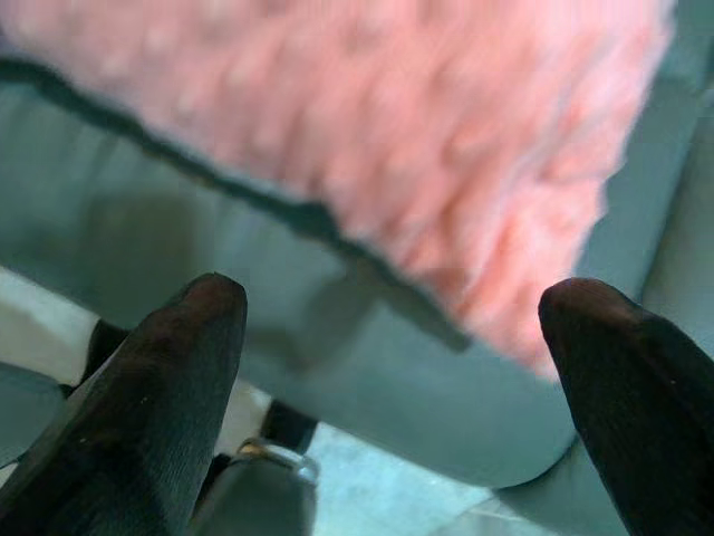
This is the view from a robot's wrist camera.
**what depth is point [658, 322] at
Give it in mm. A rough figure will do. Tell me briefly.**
Maybe 75 mm.

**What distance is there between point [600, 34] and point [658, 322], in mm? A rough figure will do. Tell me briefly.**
Looks like 90 mm.

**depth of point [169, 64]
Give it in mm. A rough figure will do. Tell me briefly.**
Its depth is about 140 mm.

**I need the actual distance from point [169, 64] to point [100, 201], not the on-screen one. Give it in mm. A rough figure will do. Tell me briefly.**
About 106 mm apart.

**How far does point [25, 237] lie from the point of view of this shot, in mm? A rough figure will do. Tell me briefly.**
234 mm.

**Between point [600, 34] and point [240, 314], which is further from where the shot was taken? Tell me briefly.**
Point [600, 34], I'd say.

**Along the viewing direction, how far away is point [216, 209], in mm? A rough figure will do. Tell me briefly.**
Roughly 212 mm.

